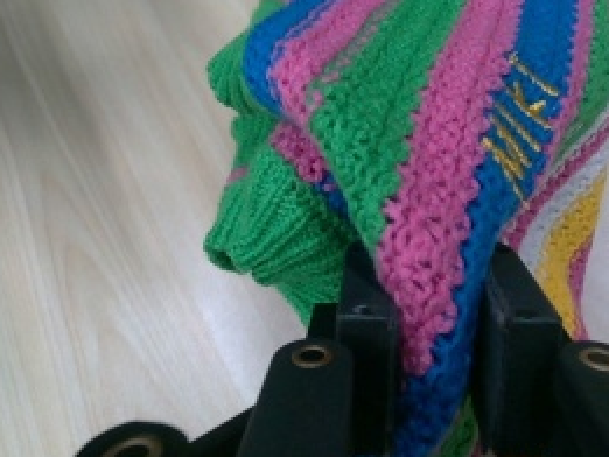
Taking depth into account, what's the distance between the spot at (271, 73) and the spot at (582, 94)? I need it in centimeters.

6.5cm

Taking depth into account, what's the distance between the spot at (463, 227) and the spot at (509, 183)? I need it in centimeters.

1.3cm

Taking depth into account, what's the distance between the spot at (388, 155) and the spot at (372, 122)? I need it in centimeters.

0.7cm

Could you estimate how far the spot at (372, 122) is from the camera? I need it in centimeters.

8.7cm

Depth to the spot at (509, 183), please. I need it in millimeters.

84mm

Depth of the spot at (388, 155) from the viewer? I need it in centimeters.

8.4cm

